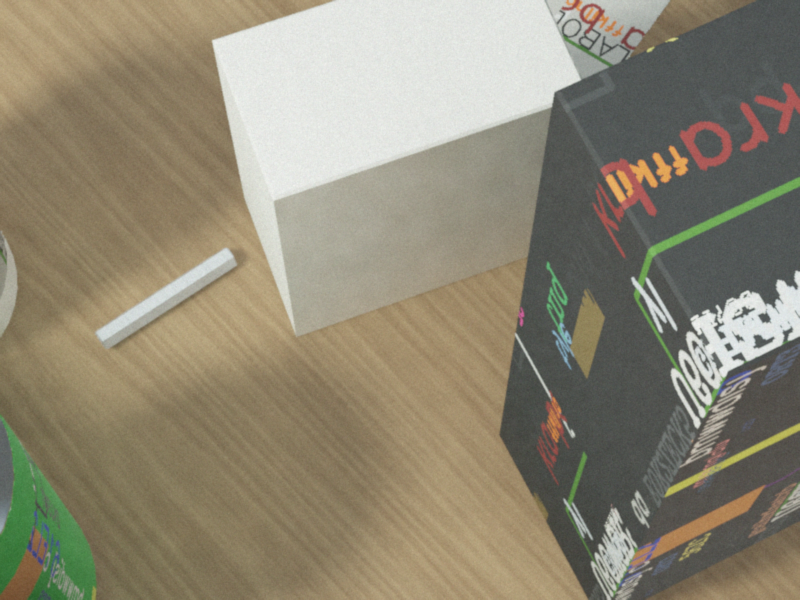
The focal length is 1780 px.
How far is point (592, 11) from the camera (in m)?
0.576
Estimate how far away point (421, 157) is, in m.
0.453
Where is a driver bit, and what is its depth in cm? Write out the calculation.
Pixel: (165, 298)
Endpoints: (100, 340), (232, 255)
Apparent span = √((232 - 100)² + (340 - 255)²) = 157 px
Physical span ≈ 4.7 cm
Distance = focal length · physical span / apparent span = 1780 · 4.7 / 157 = 53.3 cm
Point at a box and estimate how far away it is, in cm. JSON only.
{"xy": [391, 143], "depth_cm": 44.9}
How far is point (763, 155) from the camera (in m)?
0.320
